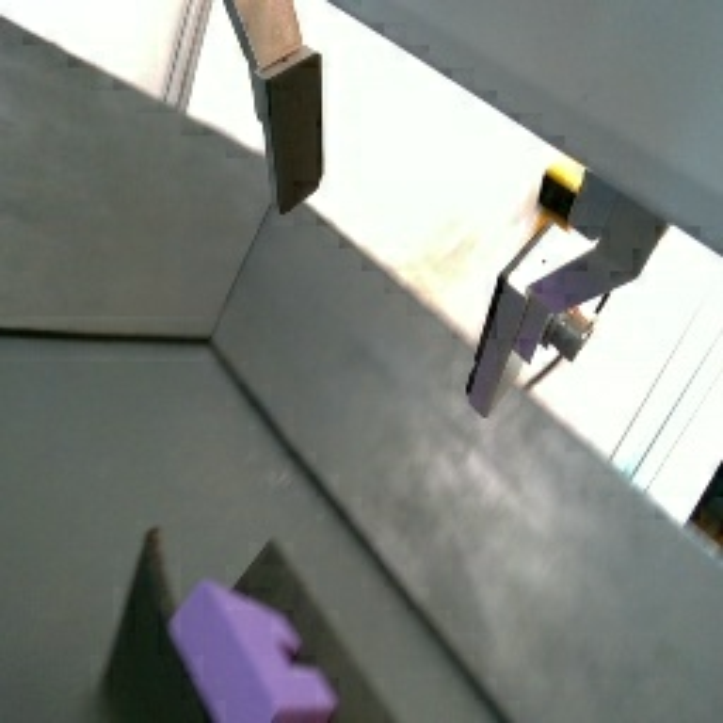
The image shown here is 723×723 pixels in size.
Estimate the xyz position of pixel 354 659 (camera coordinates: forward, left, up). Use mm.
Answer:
(260, -1, -131)

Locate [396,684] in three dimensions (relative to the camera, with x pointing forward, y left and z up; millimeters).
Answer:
(314, -31, -172)

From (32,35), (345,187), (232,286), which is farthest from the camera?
(345,187)

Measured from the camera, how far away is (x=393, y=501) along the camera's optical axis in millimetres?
414

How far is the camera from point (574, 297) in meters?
0.096

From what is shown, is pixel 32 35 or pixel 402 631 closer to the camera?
pixel 402 631

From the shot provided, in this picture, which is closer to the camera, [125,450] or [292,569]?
[292,569]

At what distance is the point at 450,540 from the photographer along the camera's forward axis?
0.394 metres

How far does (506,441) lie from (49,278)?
436 mm

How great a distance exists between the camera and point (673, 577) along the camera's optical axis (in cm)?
36.4

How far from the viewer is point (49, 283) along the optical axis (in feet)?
1.267

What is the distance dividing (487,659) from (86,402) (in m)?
0.359

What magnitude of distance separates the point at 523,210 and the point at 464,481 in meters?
0.282

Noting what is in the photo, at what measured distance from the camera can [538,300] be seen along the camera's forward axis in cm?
10.1

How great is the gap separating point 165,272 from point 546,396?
45.4 centimetres

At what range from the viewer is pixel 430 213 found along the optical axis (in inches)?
23.77

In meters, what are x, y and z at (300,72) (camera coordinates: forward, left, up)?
(0.137, 0.016, 0.068)

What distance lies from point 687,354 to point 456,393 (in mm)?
245

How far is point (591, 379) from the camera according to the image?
0.509 meters

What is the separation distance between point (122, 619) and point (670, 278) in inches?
21.54

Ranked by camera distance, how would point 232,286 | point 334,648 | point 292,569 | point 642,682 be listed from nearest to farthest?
1. point 334,648
2. point 292,569
3. point 642,682
4. point 232,286

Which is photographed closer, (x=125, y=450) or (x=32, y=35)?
(x=125, y=450)

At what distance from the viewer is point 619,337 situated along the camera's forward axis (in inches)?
19.48
